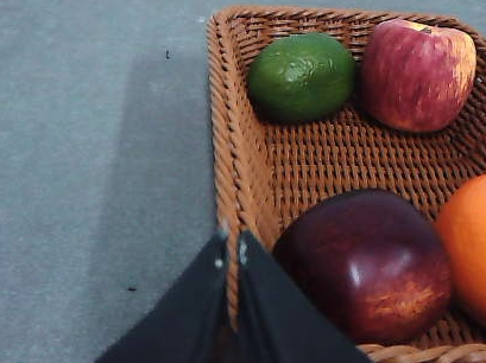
Who's closer to the camera, the dark red fruit at pixel (371, 263) or the red-yellow apple at pixel (418, 72)? -> the dark red fruit
Could a parallel gripper set to 40 millimetres close around the green fruit at pixel (302, 78)? Write 1 for yes and 0 for no. -> 0
Need depth of the green fruit at pixel (302, 78) from the camera. -> 334 millimetres
Straight-line distance, the dark red fruit at pixel (371, 263) to the red-yellow apple at pixel (418, 72)? -> 170 millimetres
